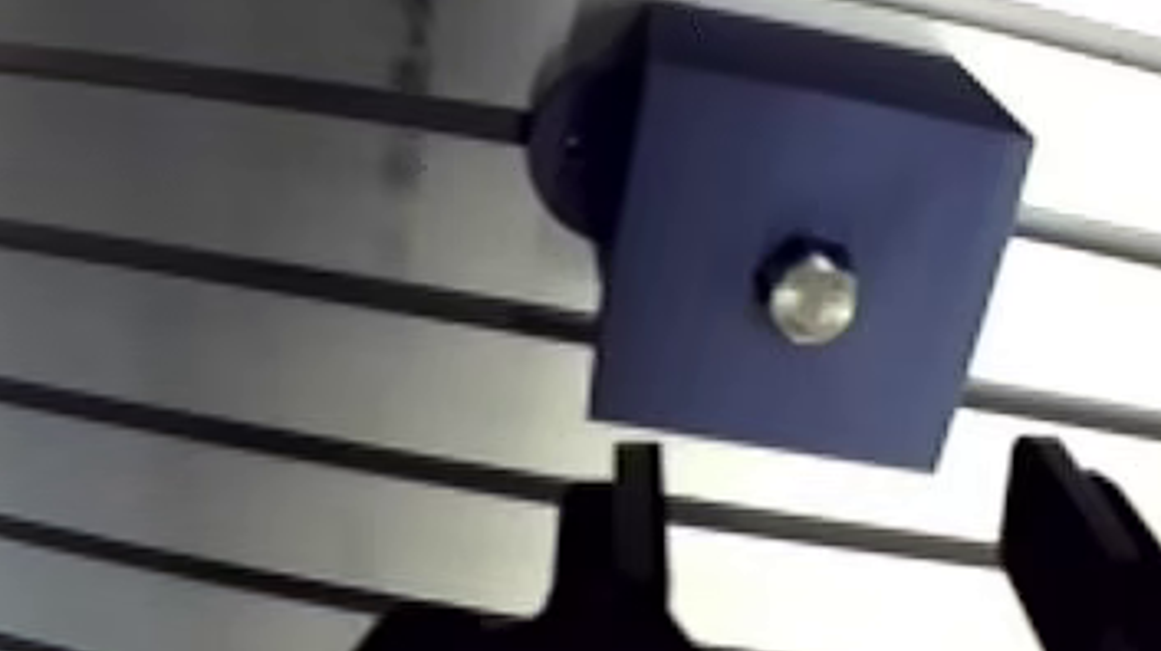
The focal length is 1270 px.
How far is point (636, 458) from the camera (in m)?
0.170
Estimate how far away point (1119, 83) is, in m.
0.290
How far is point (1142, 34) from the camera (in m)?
0.291
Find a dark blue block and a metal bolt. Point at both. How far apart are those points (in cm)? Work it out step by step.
Dark blue block: at (820, 136), depth ≈ 22.9 cm
Metal bolt: at (807, 277), depth ≈ 23.2 cm
Offset in the image plane ≈ 2.6 cm
Depth offset = 23.2 - 22.9 = 0.3 cm
Total distance = sqrt(offset in the image plane^2 + depth offset^2) = sqrt(2.6^2 + 0.3^2) = 2.6 cm
